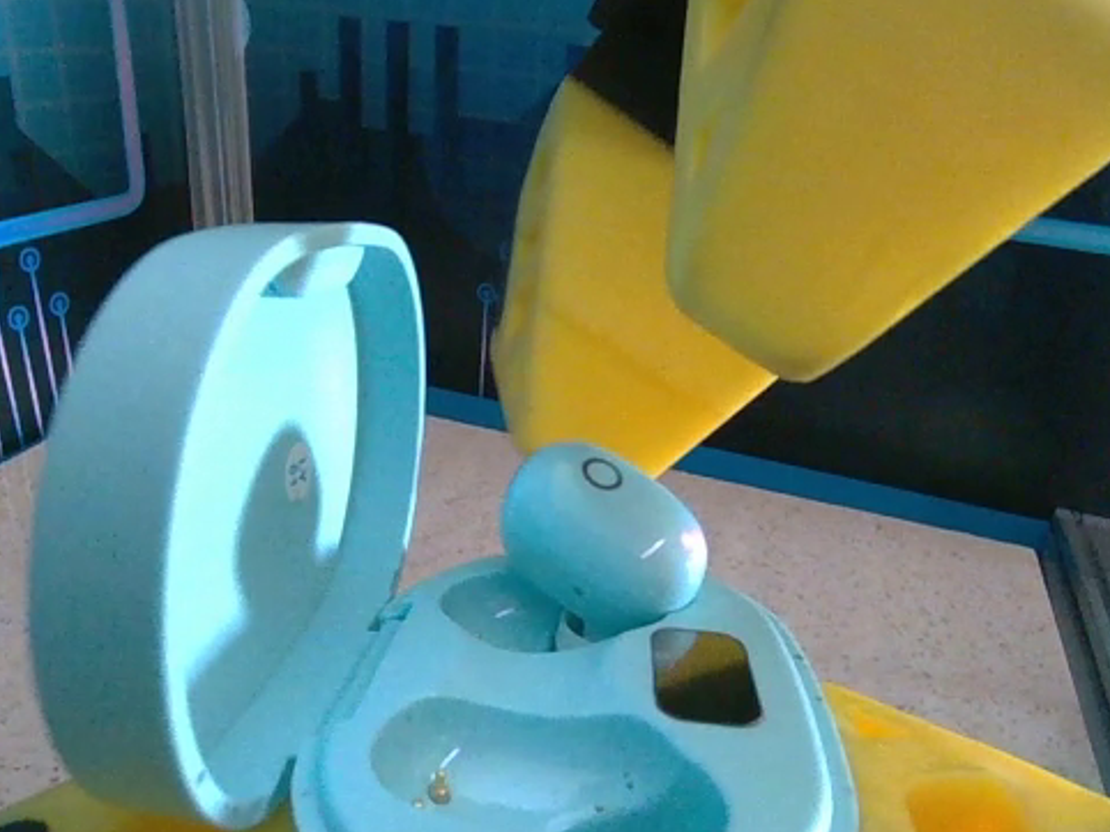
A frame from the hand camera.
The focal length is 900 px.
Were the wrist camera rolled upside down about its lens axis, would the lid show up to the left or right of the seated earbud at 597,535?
Right.

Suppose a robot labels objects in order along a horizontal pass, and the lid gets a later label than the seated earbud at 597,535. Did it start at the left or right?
Right.

